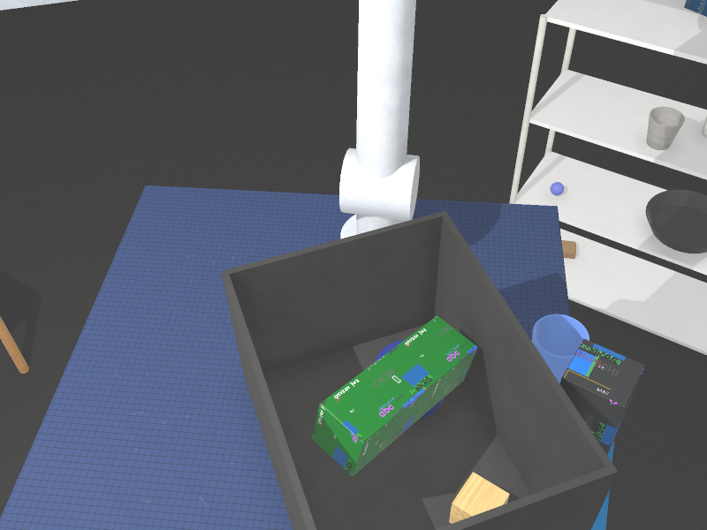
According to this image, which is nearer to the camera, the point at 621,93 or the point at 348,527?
the point at 348,527

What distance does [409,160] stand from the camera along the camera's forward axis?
1135 mm

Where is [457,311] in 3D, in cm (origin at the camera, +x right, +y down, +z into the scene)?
(14.0, 6.3, 104.5)

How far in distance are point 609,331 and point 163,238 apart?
1.517 m

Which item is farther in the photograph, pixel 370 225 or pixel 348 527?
pixel 370 225

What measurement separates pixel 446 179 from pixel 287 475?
7.073 ft

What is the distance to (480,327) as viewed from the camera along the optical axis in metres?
0.977

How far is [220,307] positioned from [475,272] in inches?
17.18

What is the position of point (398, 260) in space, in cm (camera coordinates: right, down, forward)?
(6.0, -0.6, 103.2)

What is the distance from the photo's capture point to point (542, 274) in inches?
48.24

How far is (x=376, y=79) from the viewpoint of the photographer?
103.6 cm

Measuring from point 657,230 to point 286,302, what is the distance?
144.4cm

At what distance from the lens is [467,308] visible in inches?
39.59

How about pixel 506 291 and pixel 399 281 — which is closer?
pixel 399 281

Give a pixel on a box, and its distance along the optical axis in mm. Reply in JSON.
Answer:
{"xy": [392, 394], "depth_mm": 904}

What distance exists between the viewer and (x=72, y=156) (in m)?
2.971

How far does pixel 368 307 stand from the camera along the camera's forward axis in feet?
3.547

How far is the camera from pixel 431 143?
297.4 centimetres
